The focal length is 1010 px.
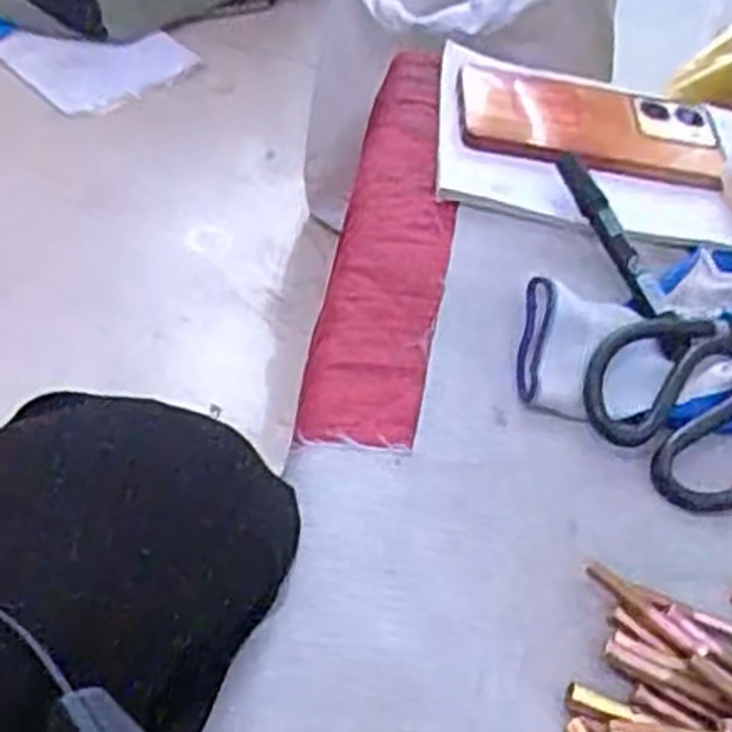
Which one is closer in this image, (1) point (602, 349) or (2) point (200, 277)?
(1) point (602, 349)

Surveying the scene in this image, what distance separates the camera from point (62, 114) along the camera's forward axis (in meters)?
1.21

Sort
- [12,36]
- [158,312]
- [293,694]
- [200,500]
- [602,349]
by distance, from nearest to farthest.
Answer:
[293,694]
[200,500]
[602,349]
[158,312]
[12,36]

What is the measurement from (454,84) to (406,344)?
0.21 metres

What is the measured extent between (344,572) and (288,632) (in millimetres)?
33

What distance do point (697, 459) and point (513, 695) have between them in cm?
15.3

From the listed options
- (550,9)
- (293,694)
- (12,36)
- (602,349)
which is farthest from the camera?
(12,36)

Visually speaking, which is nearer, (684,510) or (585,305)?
(684,510)

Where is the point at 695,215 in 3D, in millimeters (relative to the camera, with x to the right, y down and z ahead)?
(184, -84, 562)

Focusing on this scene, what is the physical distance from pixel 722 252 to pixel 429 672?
301mm

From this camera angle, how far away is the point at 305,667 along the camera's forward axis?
1.201ft

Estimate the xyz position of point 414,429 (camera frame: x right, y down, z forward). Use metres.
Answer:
(0.022, 0.028, 0.446)

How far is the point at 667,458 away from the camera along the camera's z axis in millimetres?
454

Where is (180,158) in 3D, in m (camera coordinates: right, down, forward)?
(-0.224, -0.250, 1.250)

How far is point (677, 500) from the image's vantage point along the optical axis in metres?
0.44

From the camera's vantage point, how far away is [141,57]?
128.4 cm

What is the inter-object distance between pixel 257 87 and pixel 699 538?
3.511 ft

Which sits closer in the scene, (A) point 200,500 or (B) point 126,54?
(A) point 200,500

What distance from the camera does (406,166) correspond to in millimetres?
568

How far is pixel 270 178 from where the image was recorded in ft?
4.14

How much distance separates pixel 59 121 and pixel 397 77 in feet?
2.30

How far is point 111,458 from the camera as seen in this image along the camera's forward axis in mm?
396

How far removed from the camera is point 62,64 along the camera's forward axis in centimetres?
121.7
